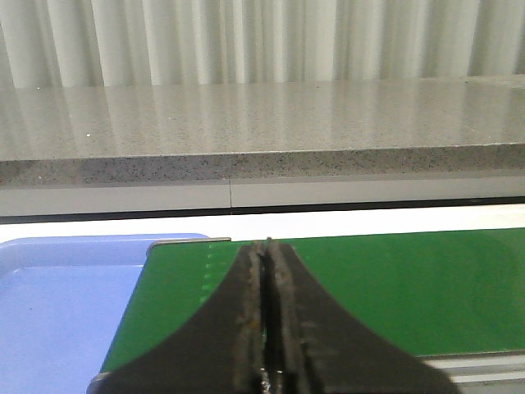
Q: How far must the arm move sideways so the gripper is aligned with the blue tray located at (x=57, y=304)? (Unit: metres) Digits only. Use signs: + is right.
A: -0.190
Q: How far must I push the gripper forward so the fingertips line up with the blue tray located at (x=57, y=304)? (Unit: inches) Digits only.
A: 8.8
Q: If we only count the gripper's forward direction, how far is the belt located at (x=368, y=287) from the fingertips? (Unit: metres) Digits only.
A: 0.163
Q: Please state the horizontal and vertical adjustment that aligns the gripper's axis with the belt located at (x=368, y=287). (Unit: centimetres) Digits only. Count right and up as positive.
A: 8.3, -11.3
